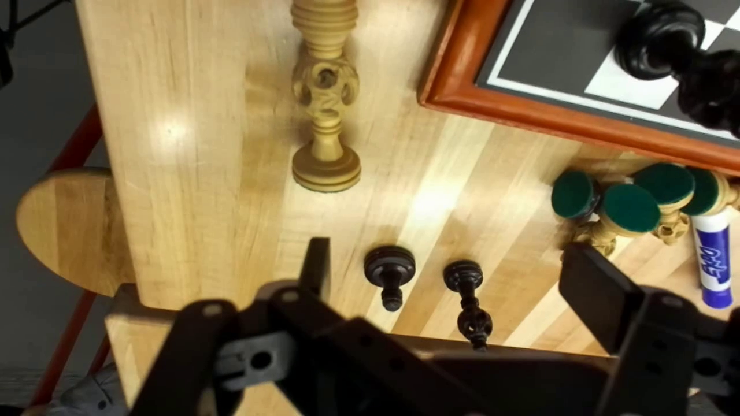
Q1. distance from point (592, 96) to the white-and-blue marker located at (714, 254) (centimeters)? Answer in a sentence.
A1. Taking depth into account, point (592, 96) and the white-and-blue marker located at (714, 254) are 16 centimeters apart.

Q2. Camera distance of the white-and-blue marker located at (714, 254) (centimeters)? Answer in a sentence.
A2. The image puts the white-and-blue marker located at (714, 254) at a depth of 26 centimeters.

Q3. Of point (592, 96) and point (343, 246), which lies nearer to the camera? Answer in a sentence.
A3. In the depth comparison of point (592, 96) and point (343, 246), the closer one is point (592, 96).

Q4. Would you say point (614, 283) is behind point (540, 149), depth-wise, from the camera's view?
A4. no

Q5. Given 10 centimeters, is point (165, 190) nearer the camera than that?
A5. no

